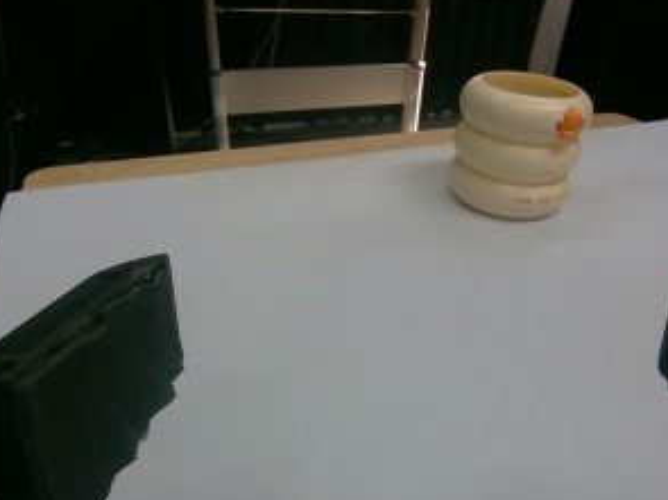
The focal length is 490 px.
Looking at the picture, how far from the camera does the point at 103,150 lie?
1.883m

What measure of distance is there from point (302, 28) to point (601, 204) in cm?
178.4

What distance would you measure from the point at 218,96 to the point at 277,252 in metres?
1.470

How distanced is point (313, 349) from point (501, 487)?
0.379ft

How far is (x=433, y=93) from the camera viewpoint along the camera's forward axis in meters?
2.450

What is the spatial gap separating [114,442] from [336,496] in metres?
0.147

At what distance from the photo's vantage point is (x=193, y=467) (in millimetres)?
208

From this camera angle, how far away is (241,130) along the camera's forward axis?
2.243 metres

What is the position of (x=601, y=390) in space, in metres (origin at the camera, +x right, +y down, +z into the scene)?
(0.139, 0.073, 0.243)

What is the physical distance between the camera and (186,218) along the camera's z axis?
384 millimetres

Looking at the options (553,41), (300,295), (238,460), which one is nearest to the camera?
(238,460)

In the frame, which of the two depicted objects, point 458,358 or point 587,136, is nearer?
point 458,358

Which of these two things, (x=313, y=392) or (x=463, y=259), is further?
(x=463, y=259)

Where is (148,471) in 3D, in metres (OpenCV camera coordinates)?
(-0.076, 0.092, 0.207)

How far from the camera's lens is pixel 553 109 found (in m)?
0.344

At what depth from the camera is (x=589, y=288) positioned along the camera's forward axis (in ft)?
1.043

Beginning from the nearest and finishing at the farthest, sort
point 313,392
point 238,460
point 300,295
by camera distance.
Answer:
point 238,460
point 313,392
point 300,295

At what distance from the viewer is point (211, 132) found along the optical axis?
1996 mm

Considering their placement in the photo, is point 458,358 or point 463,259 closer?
point 458,358

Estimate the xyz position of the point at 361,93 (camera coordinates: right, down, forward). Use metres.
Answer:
(0.108, -0.600, 1.897)

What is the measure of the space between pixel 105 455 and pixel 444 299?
25.6 centimetres

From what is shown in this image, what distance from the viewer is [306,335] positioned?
27.6 cm

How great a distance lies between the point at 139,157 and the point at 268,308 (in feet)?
5.508
